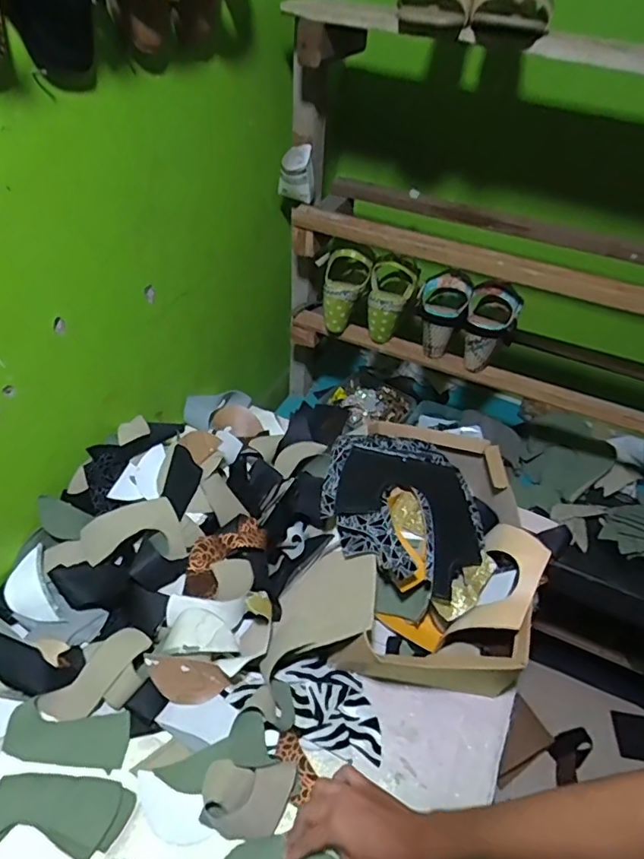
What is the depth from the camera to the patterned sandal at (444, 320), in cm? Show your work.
Opposite edges: (451, 271), (428, 357)
Physical span across the line of sight: about 15.1 cm
Apparent span = sqrt((451 - 428)^2 + (357 - 271)^2) = 89 px
Focal length: about 530 px
Depth = focal length * physical span / apparent span = 530 * 15.1 / 89 = 89.9 cm
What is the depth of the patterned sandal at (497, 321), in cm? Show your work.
Opposite edges: (502, 282), (475, 373)
Physical span across the line of sight: about 15.6 cm
Apparent span = sqrt((502 - 475)^2 + (373 - 282)^2) = 95 px
Depth = focal length * physical span / apparent span = 530 * 15.6 / 95 = 87.0 cm
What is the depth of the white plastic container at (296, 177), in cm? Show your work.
Opposite edges: (305, 143), (305, 204)
Physical span across the line of sight: about 10.0 cm
Apparent span = 204 - 143 = 61 px
Depth = focal length * physical span / apparent span = 530 * 10.0 / 61 = 86.9 cm
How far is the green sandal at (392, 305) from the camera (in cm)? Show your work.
Opposite edges: (411, 263), (372, 341)
Physical span across the line of sight: about 15.0 cm
Apparent span = sqrt((411 - 372)^2 + (341 - 263)^2) = 87 px
Depth = focal length * physical span / apparent span = 530 * 15.0 / 87 = 91.4 cm
